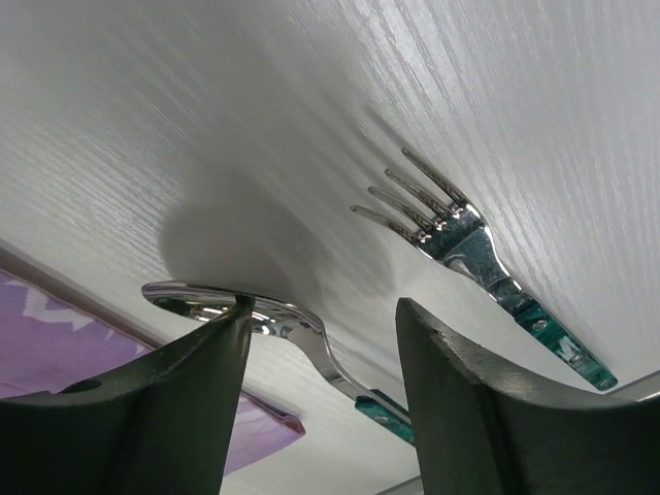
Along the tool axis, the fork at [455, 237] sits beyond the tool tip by 0.5 in.
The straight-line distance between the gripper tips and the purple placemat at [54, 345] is 3.7 in.
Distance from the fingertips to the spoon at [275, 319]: 0.7 in.
